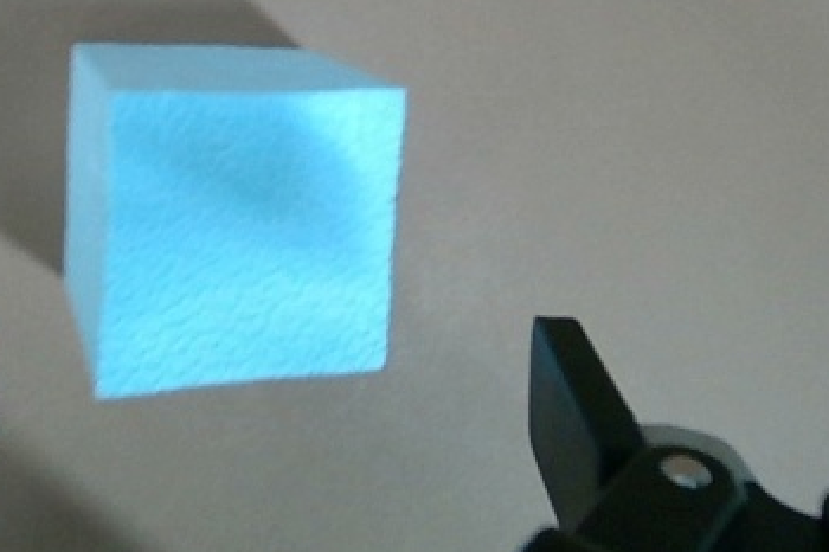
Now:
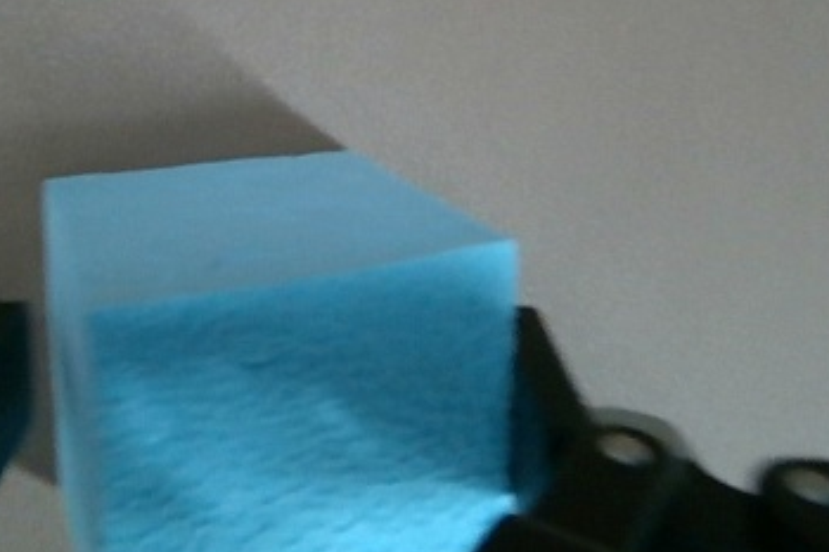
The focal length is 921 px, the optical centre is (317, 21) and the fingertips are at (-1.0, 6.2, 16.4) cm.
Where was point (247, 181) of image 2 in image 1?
[224, 54]
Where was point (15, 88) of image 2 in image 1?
out of view
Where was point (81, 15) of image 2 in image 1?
out of view
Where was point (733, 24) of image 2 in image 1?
out of view
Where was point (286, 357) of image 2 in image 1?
[237, 145]
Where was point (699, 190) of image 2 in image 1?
[562, 118]
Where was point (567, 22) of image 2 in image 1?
out of view
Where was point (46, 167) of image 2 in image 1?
[71, 33]
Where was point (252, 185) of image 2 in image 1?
[223, 53]
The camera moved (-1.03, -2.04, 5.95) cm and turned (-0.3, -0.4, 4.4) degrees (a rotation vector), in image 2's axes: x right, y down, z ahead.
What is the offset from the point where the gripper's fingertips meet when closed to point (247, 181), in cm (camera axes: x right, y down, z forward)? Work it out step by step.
Match in image 1: (224, 54)
Lens distortion: small
With the camera's turn undone = (224, 54) rotated by (0.3, 0.4, -4.4) degrees = (233, 56)
Parallax in y = 56 − 181 = -125 px
Pixels from centre = 56 − 21 = 35 px
Depth = (focal length × move down − pixels from centre × move ahead) / parallax = (921 × (-2.04) − 35 × 5.95) / (-125) = (-1878.84 − 208.25) / (-125) = -2087.09 / (-125) = 16.7 cm
Right of the camera = (x − centre x) × depth / focal length = (247 − 317) × 16.7 / 921 = -1.3 cm
Down from the camera = (y − centre y) × depth / focal length = (181 − 21) × 16.7 / 921 = 2.9 cm
Offset = (right, down, depth) − fingertips = (-1.3, 2.9, 16.7) − (-1.0, 6.2, 16.4) = (-0.3, -3.3, 0.3) cm
Between the fingers? no
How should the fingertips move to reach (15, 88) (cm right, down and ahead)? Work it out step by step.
Match in image 1: out of view, so can't triangulate
Depth by eye ≈ 16.0 cm
Right of the camera = (x − centre x) × depth / focal length = (15 − 317) × 16.0 / 921 = -5.2 cm
Down from the camera = (y − centre y) × depth / focal length = (88 − 21) × 16.0 / 921 = 1.2 cm
Offset = (right, down, depth) − fingertips = (-5.2, 1.2, 16.0) − (-1.0, 6.2, 16.4) = (-4.2, -5.0, -0.4) cm
Between the fingers? no
